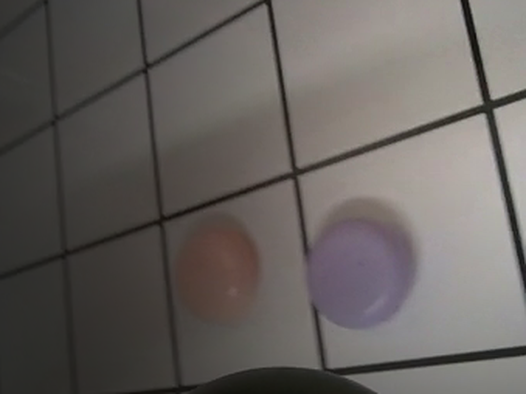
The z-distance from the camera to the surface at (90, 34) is 43.9 centimetres.
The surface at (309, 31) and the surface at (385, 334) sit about 15.7 centimetres from each other.
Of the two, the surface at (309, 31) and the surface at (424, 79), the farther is the surface at (309, 31).
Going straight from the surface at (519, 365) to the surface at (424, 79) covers 12.8 centimetres.
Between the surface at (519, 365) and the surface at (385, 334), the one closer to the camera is the surface at (519, 365).
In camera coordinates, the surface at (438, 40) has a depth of 27.4 centimetres.
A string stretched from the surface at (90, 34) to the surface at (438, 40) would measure 26.1 centimetres.
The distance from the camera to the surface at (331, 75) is 30.7 centimetres.
